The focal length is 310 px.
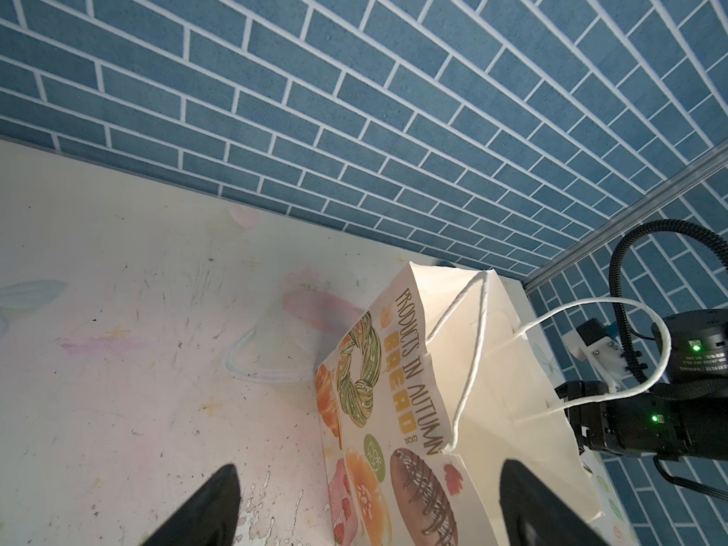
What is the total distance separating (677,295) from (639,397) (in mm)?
577

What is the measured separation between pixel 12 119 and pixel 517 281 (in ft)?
3.629

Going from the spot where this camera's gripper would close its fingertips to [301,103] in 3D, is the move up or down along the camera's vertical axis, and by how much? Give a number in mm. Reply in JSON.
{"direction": "up", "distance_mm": 293}

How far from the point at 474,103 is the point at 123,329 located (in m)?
0.584

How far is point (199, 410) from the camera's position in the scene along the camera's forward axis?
1.187 feet

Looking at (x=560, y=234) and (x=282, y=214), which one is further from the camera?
(x=560, y=234)

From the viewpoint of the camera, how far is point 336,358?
0.386 meters

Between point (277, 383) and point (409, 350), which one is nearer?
point (409, 350)

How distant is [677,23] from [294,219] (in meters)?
0.652

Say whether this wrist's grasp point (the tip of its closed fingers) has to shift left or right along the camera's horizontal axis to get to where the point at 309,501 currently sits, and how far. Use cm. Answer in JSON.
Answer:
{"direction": "left", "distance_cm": 6.8}

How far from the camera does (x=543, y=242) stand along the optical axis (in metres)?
0.825

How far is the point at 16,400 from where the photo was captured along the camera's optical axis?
0.974 ft

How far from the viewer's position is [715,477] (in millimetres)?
558

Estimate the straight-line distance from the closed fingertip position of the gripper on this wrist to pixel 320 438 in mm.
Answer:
357

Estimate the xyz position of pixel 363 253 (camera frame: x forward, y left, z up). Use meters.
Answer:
(0.661, 0.000, 0.035)

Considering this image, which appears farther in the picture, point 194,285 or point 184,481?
point 194,285

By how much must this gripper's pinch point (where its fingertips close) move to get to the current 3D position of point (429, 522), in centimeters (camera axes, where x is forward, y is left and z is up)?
(10.5, -4.4, -10.0)

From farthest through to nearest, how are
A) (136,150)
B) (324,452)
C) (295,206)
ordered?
1. (295,206)
2. (136,150)
3. (324,452)

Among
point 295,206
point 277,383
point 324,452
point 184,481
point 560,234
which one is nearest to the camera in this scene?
point 184,481

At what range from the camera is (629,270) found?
0.755 m

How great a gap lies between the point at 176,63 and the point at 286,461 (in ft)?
1.645

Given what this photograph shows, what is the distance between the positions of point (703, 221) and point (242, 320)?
958 mm

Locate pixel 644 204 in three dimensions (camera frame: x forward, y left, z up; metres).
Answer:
(0.739, -0.680, 0.152)

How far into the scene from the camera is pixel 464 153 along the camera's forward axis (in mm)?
581

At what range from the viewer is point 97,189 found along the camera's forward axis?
0.457 m

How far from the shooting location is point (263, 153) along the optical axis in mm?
532

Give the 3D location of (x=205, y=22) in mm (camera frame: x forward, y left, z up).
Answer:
(398, 192, 282)
